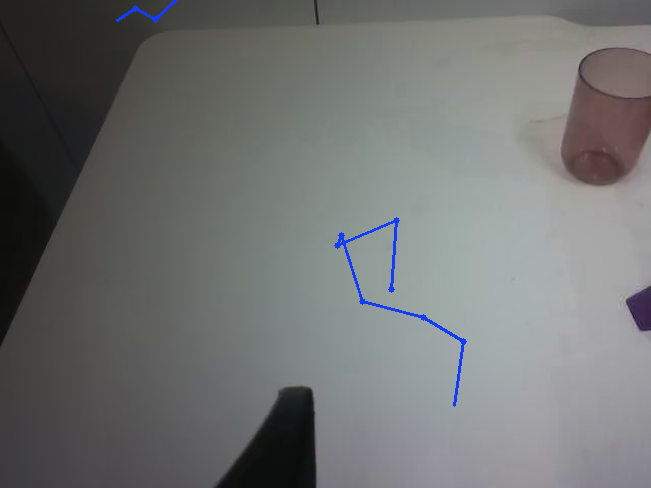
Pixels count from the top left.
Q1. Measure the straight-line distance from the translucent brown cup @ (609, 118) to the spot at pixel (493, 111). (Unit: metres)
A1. 0.15 m

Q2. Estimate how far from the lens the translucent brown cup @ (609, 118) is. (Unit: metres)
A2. 0.50 m

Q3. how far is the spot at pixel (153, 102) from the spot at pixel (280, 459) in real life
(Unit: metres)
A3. 0.63 m

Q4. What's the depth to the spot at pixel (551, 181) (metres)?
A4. 0.56 m

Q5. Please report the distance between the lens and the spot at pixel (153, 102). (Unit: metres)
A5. 0.68 m

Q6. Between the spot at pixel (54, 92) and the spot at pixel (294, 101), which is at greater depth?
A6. The spot at pixel (54, 92)

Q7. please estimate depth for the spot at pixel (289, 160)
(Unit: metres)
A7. 0.60 m

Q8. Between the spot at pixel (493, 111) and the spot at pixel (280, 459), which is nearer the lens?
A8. The spot at pixel (280, 459)

